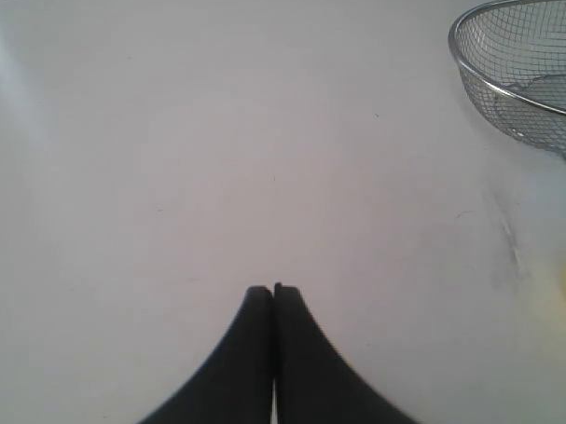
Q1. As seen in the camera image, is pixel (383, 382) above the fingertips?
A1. no

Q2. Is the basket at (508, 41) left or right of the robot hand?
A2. right

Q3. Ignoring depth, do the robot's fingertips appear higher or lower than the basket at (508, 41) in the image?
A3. lower

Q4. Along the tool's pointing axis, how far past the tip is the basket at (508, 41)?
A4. about 13.5 in

